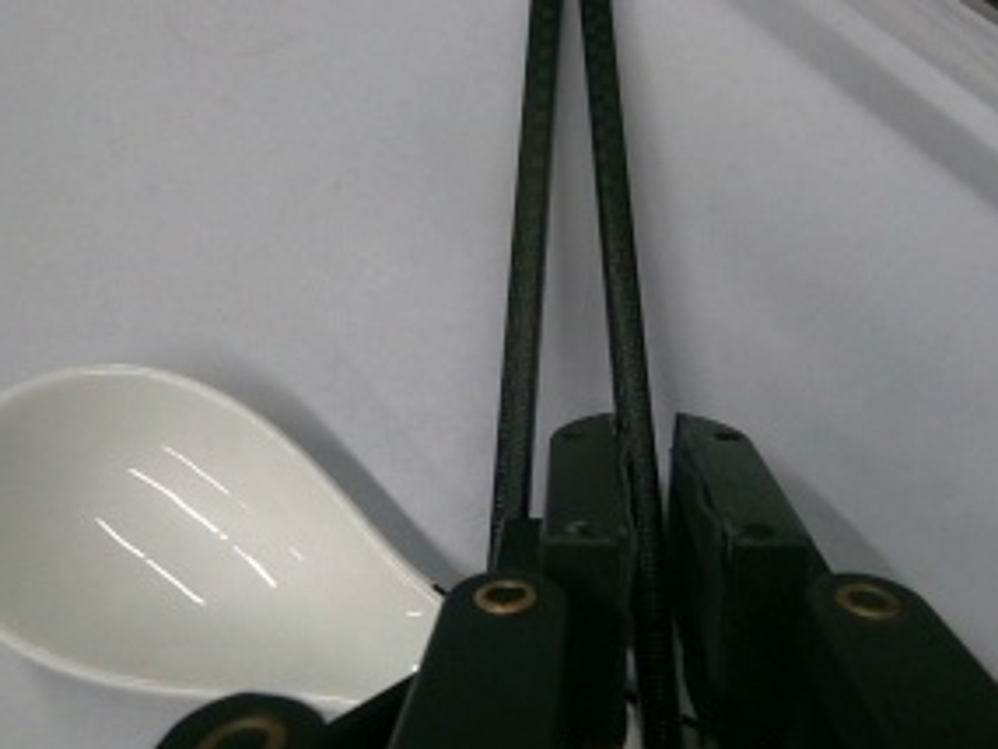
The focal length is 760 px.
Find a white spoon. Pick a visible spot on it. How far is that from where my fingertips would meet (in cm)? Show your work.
Where the fingertips would meet: pixel (626, 478), depth ≈ 11.2 cm
White spoon: pixel (162, 554), depth ≈ 11.0 cm
Ahead = object depth - fingertip depth = 11.0 - 11.2 = -0.2 cm
Right of the fingertips ≈ -6.8 cm
Down from the fingertips ≈ 1.1 cm
Straight-line distance = √(ahead² + right² + down²) = √((-0.2)² + (-6.8)² + 1.1²) = 6.9 cm
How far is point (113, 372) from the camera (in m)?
0.107
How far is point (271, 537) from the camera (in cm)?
11.2
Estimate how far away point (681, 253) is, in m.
0.128
